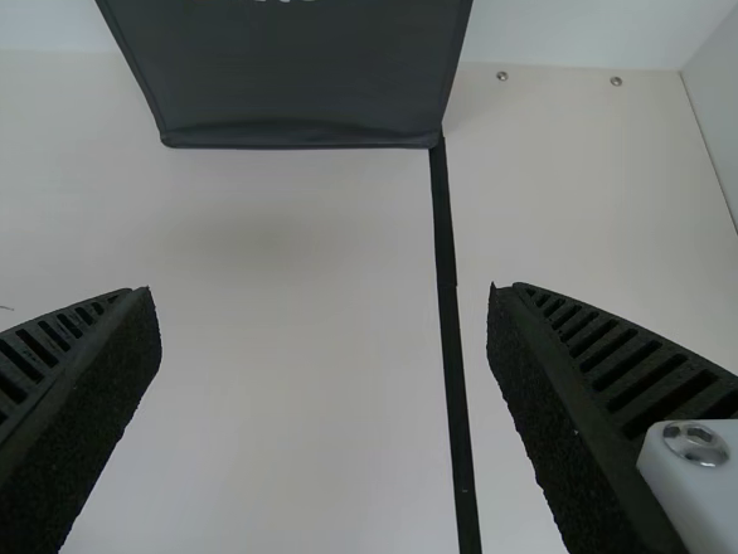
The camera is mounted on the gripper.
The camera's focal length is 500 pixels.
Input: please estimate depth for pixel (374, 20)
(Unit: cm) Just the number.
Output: 38.3
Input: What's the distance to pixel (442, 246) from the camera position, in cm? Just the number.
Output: 49.1
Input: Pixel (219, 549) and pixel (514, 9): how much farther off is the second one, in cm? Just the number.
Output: 15.8
